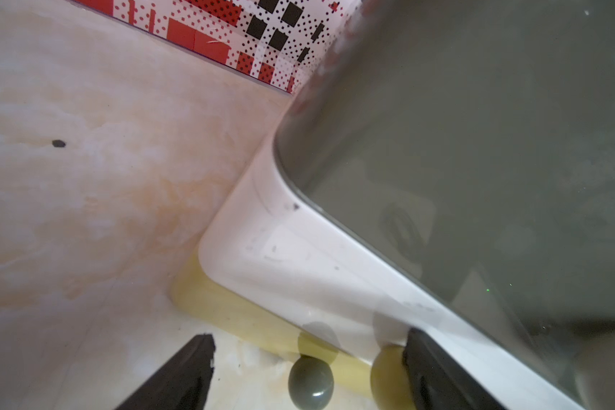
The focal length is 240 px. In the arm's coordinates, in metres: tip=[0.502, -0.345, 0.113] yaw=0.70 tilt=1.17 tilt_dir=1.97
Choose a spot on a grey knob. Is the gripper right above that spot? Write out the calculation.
Grey knob: at (311, 378)
Where the gripper would land: (226, 363)
Gap right in the picture ≈ 0.037 m
Gap up in the picture ≈ -0.009 m
Picture right, in the arm's axes = (cos(yaw), sin(yaw)) = (cos(0.70), sin(0.70)) = (0.765, 0.644)
Picture up, in the arm's axes = (-sin(yaw), cos(yaw)) = (-0.644, 0.765)
Move = gap right · picture right + gap up · picture up = 0.037 · (0.765, 0.644) + (-0.009) · (-0.644, 0.765) = (0.034, 0.017) m
New position = tip + move = (0.502, -0.345) + (0.034, 0.017) = (0.536, -0.328) m
Distance to move = √(0.034² + 0.017²) = 0.038 m
Lined up (within 0.02 m)? 0.038 ≥ 0.02, so no
